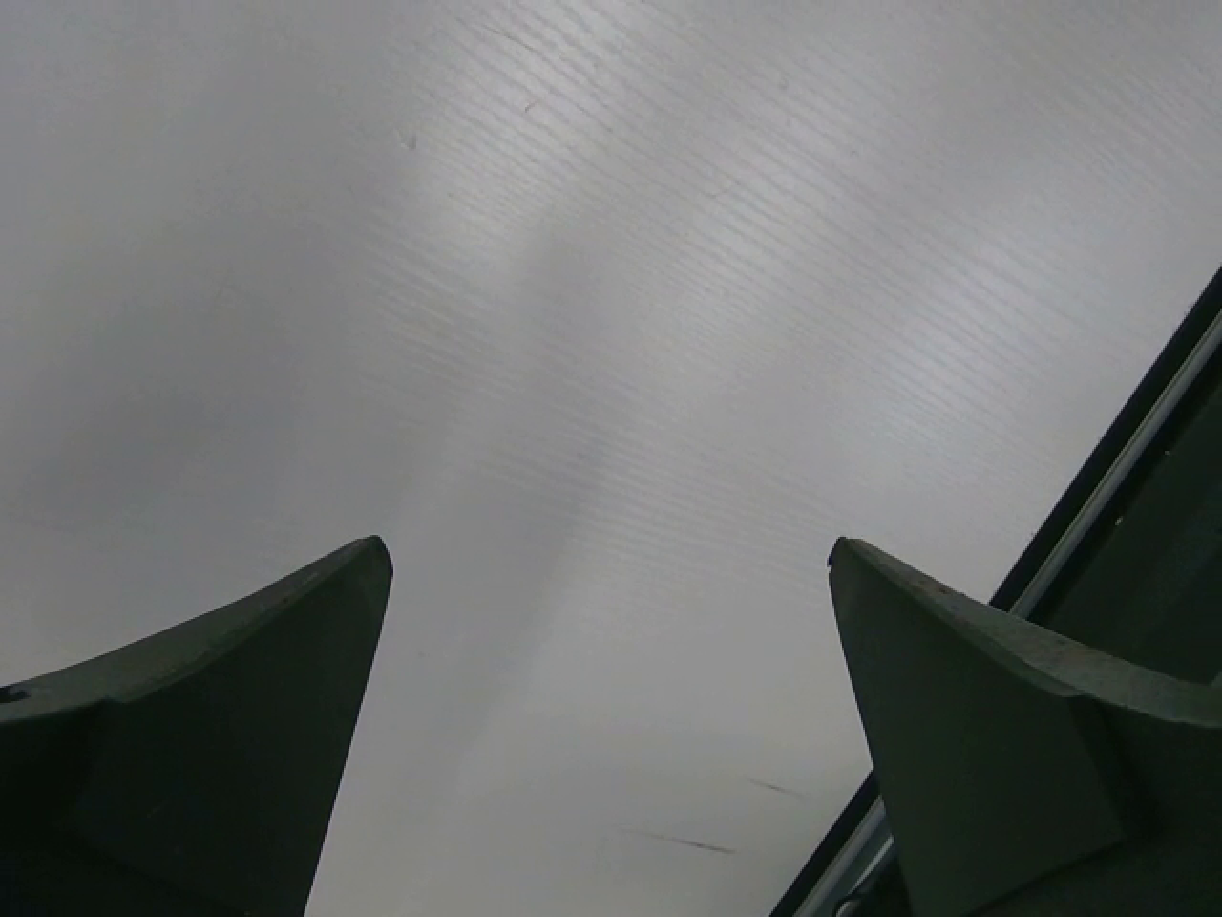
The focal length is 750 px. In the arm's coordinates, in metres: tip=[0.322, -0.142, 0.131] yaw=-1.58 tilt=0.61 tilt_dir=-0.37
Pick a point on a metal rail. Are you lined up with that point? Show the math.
Metal rail: at (1085, 516)
Going straight down, the gripper lands at: (532, 416)
Error right in the picture ≈ 0.252 m
Error up in the picture ≈ -0.065 m
Picture right, in the arm's axes = (cos(yaw), sin(yaw)) = (cos(-1.58), sin(-1.58)) = (-0.009, -1.000)
Picture up, in the arm's axes = (-sin(yaw), cos(yaw)) = (1.000, -0.009)
Move = error right * picture right + error up * picture up = 0.252 * (-0.009, -1.000) + (-0.065) * (1.000, -0.009) = (-0.067, -0.251) m
Goal = tip + move = (0.322, -0.142) + (-0.067, -0.251) = (0.255, -0.393) m
Distance to move = sqrt((-0.067)^2 + (-0.251)^2) = 0.260 m
Lined up (within 0.02 m)? 0.260 >= 0.02, so no
